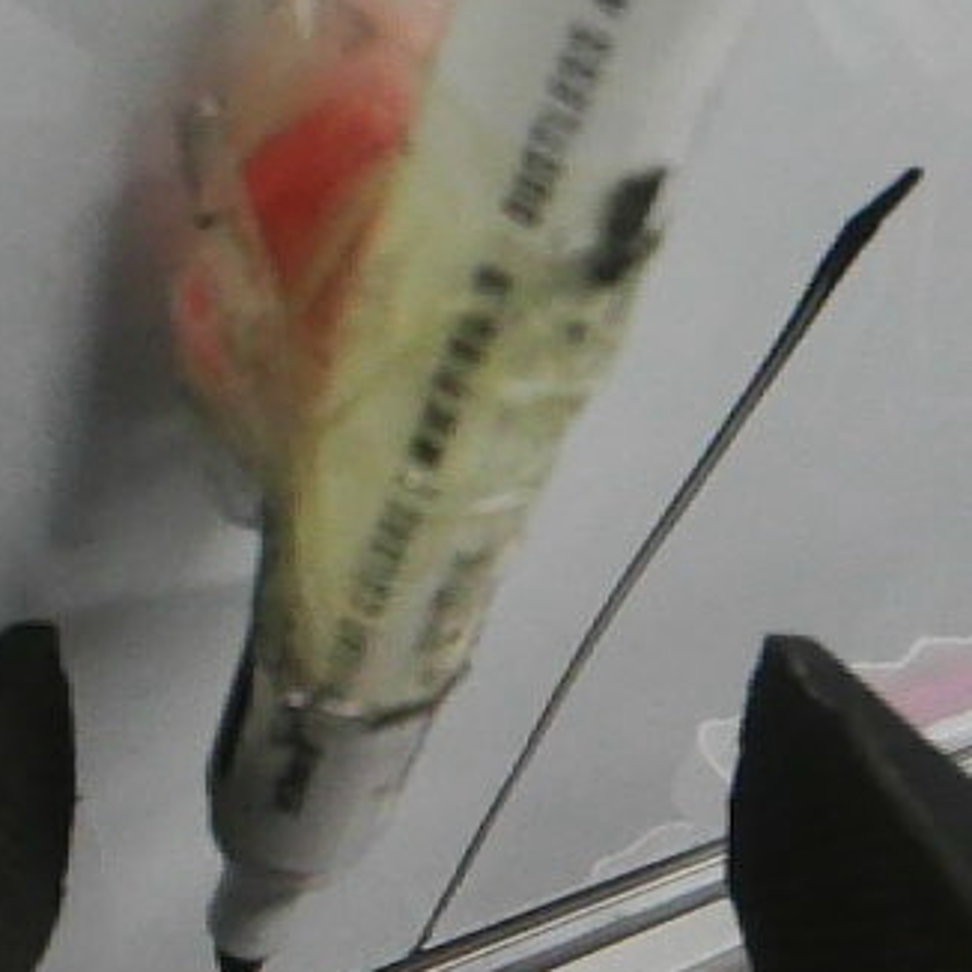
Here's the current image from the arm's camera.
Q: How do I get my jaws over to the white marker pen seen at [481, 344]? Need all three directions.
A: Approximately 0.2 in right, 1.6 in up and 0.7 in back.
